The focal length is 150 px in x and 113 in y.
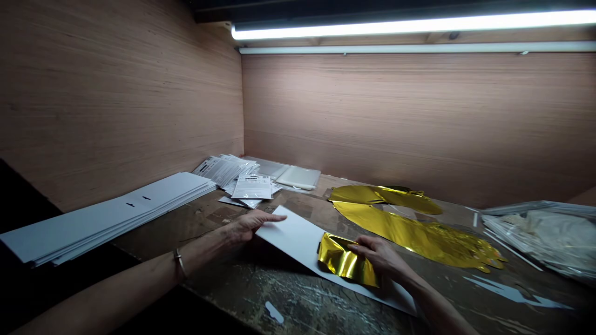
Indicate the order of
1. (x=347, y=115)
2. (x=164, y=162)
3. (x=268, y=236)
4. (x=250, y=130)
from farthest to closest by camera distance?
(x=250, y=130), (x=347, y=115), (x=164, y=162), (x=268, y=236)

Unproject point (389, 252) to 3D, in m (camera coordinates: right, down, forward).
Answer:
(0.179, 0.205, 0.266)

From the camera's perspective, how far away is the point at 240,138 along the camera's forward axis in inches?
28.85

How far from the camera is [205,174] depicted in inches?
21.04

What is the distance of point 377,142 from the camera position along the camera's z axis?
1.819 feet

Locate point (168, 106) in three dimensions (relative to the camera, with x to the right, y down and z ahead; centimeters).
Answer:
(-33.7, -22.1, 39.8)

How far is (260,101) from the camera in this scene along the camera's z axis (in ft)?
2.027

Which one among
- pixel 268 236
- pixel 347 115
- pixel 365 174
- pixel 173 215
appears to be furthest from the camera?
pixel 365 174

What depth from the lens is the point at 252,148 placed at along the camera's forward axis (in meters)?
0.787

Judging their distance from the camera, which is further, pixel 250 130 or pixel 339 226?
pixel 250 130

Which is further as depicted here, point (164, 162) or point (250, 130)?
point (250, 130)

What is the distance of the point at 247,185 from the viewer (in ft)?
1.655

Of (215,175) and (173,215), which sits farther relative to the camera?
(215,175)

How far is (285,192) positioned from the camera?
1.725 ft

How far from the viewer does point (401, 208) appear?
1.645 ft

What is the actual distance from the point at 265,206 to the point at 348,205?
0.893ft

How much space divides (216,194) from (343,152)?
0.527m

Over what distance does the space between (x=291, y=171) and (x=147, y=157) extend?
48.9cm

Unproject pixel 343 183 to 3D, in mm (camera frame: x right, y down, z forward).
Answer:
(228, 92, 638)

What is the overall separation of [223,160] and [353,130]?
51.7 centimetres

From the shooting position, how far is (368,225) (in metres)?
0.409

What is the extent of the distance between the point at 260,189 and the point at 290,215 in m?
0.174

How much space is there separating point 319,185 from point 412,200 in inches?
14.23
